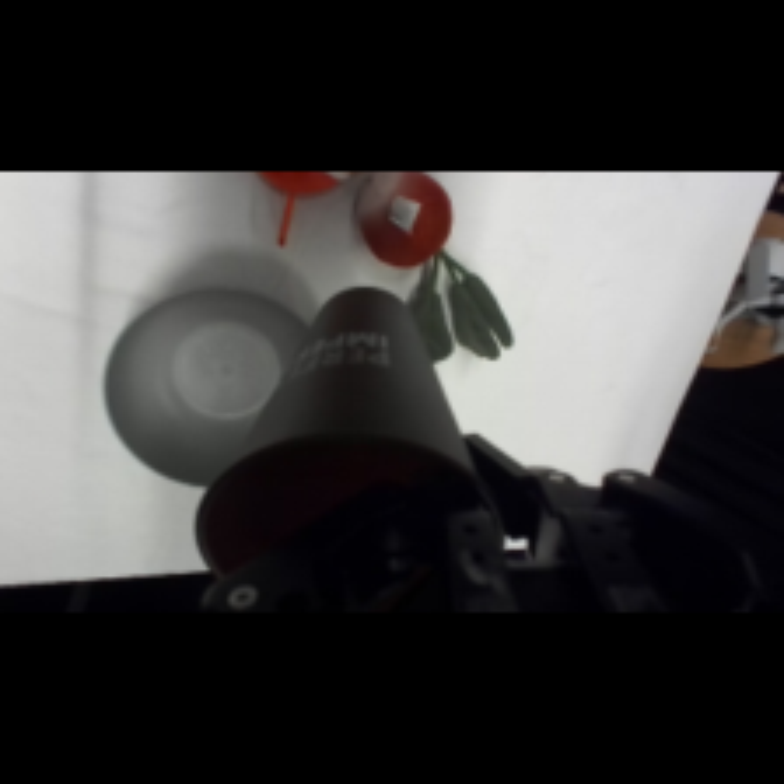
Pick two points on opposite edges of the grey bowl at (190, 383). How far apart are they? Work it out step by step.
Physical size ≈ 15.5 cm
Edge pixels: (149, 463), (234, 294)
Size in the image = √((234 − 149)² + (463 − 294)²) = 189 px
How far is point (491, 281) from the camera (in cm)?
45.2
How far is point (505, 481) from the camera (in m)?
0.130
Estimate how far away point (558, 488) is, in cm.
11.3
